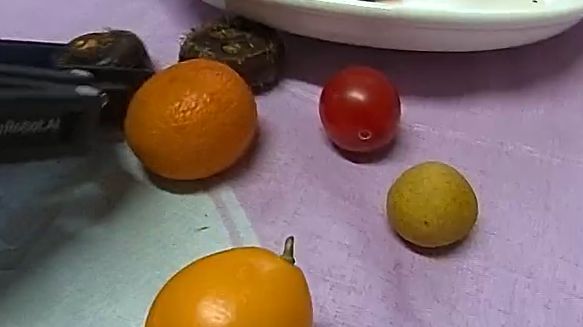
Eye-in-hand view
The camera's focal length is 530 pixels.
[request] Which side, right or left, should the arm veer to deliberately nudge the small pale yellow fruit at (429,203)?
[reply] Right.
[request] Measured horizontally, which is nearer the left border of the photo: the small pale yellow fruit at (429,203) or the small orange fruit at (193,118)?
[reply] The small orange fruit.
